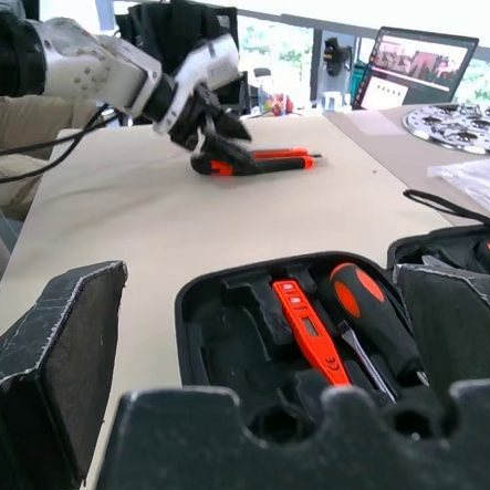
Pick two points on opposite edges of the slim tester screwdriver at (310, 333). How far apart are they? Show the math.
Real size: about 1.9 cm
Opposite edges: (296, 341), (325, 326)
Size in pixels = sqrt((325 - 296)^2 + (341 - 326)^2) = 33 px
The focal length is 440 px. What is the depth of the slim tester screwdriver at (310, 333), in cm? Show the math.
Distance from the camera = focal length * real size / size in pixels = 440 * 1.9 / 33 = 25.3 cm
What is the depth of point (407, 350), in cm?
23.0
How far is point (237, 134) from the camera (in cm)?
48.1
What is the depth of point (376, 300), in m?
0.259
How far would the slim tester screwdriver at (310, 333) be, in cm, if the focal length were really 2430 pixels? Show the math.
Distance from the camera = focal length * real size / size in pixels = 2430 * 1.9 / 33 = 139.9 cm
